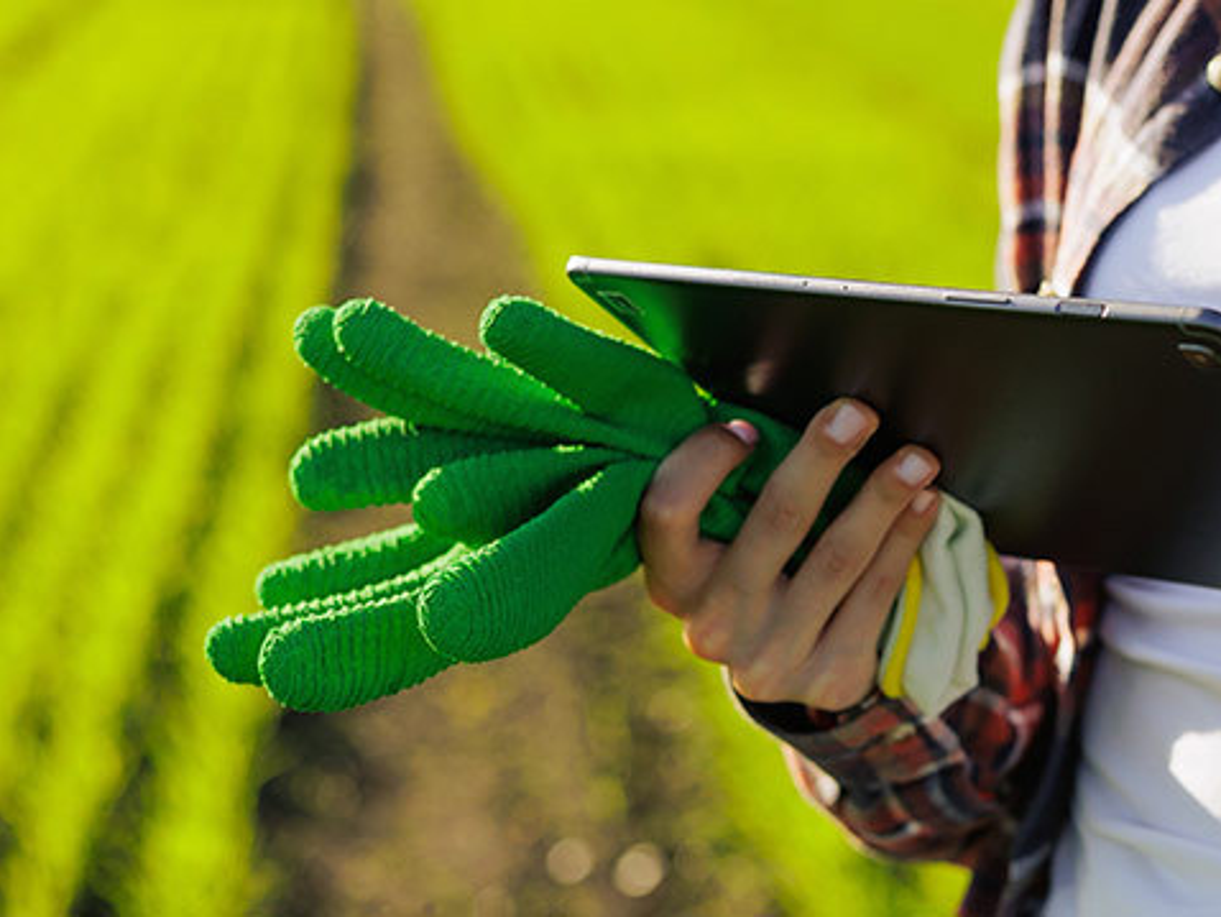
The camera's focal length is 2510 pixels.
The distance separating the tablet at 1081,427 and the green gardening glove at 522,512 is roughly 6.1 in.
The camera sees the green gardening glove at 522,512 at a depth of 26.7 in.
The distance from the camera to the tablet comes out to 25.1 in.
